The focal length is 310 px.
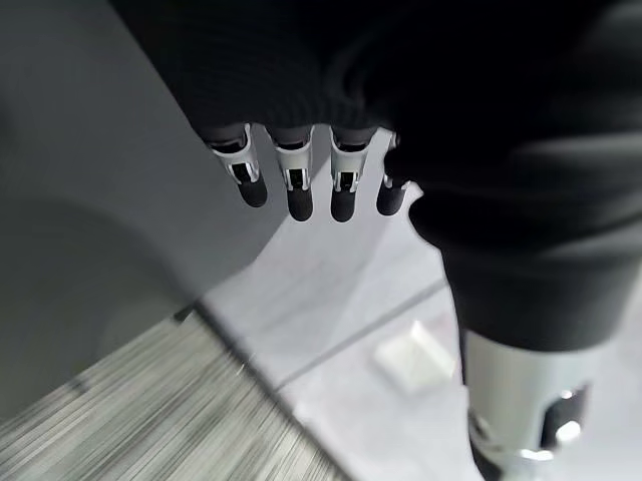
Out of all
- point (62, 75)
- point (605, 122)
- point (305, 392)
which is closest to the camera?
point (605, 122)

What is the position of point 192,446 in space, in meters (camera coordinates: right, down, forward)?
(-0.251, 0.346, 0.580)

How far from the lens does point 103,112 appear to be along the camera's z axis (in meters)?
0.127

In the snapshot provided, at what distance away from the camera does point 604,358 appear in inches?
14.97

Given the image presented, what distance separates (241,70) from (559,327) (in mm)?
82

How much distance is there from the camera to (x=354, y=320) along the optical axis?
21.35 inches

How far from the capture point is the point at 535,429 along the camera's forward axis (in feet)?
0.252

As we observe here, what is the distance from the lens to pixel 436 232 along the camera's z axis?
0.216ft

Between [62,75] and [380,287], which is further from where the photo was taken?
[380,287]

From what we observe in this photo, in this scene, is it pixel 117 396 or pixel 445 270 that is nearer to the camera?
pixel 445 270

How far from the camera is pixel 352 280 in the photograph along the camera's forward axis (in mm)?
517

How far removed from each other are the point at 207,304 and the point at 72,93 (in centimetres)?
66.3

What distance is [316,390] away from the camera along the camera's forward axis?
2.136 feet

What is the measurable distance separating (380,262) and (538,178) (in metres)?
0.435

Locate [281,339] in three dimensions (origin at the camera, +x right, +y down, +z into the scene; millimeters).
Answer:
(-98, 167, 648)

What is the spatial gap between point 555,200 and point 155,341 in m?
0.738

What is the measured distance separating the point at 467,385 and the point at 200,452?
25.80 inches

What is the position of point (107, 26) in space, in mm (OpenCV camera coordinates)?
(-75, -79, 105)

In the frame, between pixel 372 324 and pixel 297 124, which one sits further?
pixel 372 324

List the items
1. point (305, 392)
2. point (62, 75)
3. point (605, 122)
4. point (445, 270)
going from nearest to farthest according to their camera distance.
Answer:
point (605, 122) → point (445, 270) → point (62, 75) → point (305, 392)

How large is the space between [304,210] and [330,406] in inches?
22.31

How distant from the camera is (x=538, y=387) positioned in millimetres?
68

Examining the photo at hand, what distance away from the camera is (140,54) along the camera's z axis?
0.397ft
